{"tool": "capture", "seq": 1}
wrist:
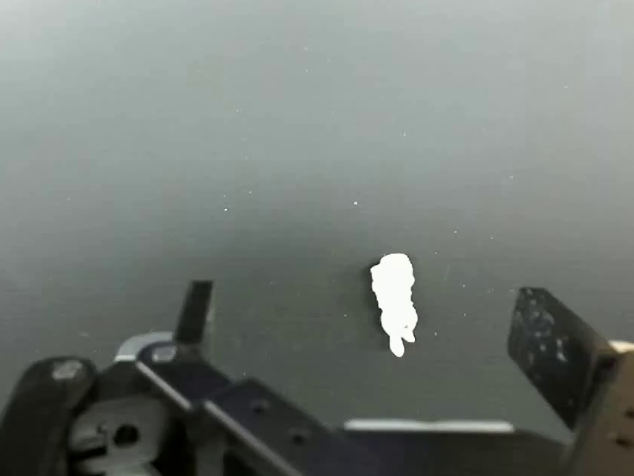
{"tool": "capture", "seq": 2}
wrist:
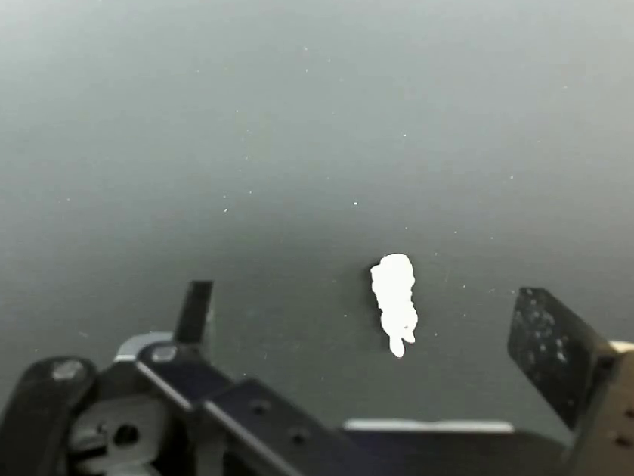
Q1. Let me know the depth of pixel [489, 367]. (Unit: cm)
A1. Approximately 59.3 cm.

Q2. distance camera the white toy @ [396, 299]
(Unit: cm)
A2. 52.9 cm, roughly.

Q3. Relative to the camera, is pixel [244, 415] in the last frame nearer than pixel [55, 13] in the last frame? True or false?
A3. true

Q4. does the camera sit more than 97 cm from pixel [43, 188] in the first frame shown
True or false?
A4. false

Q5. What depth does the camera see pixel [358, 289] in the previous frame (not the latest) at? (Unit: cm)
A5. Estimated at 55.0 cm.

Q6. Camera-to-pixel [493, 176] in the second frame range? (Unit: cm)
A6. 52.9 cm, roughly.

